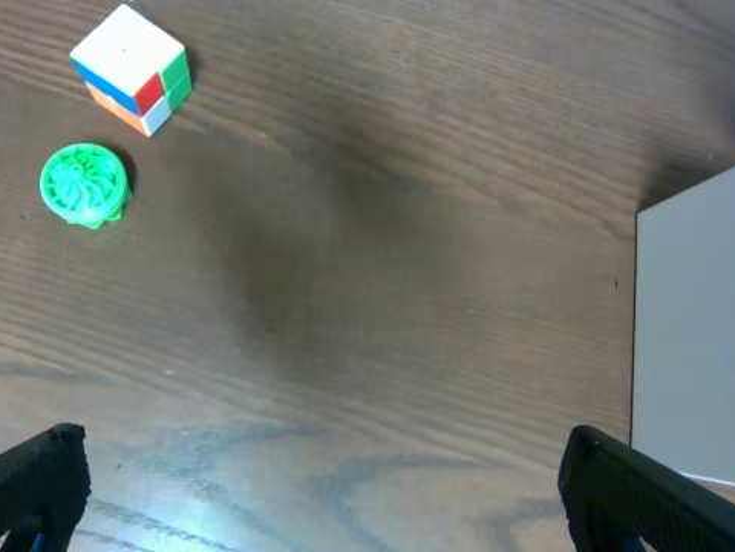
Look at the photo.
> For a person standing where the camera is and facing the same way, which hand, right or left, is nearer to the green round toy?
left
> Drag the colourful cube at <127, 59> horizontally toward the nearest side edge of the frame. Which of its sides is at the back, right or left?
right
> After a quarter turn clockwise of the image, which of the colourful cube at <127, 59> or the green round toy lies closer to the left edge?
the green round toy
> Suppose you stand behind the camera facing the same way. Which shoulder, right or left, is the green round toy farther from?
right
